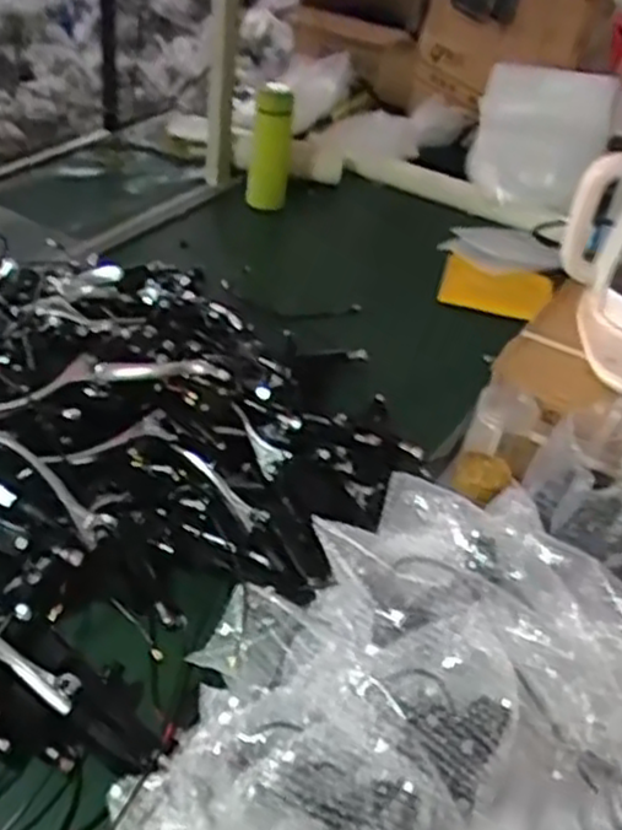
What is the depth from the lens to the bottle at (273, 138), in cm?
144.3
